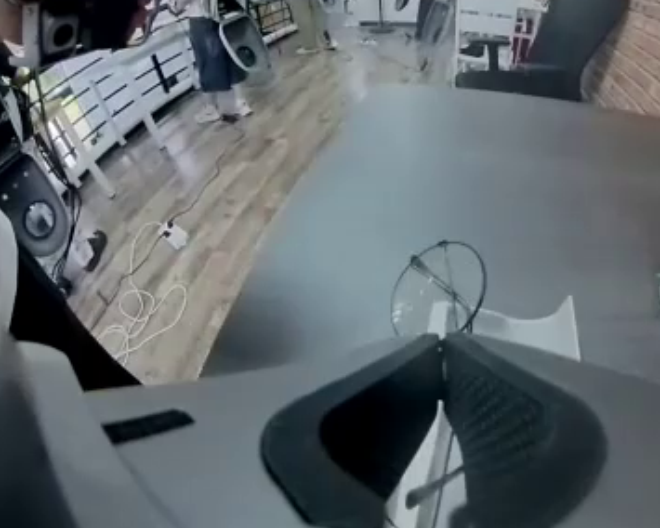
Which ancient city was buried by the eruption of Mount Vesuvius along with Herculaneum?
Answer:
Pompeii
Between the spot at (x=290, y=41) and the spot at (x=519, y=331), what's the distance? Give it in metres. Round it.
Answer:
5.11m.
Tell me if the spot at (x=519, y=331) is nearer to the camera than 0.095m.
Answer:
Nope.
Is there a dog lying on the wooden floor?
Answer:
No, there isn't.
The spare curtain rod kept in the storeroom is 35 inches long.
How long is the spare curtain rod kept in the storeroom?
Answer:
The spare curtain rod is 35 inches long.
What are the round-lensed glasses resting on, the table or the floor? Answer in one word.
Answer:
Table
Depth of the spot at (x=290, y=209) from the viewer? Give it in metres. Round it.
Answer:
0.34m.
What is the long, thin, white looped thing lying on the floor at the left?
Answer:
It is a white electrical cable.
Distance of the spot at (x=361, y=64) from the lens? Give it in metres. Round it.
Answer:
2.62m.
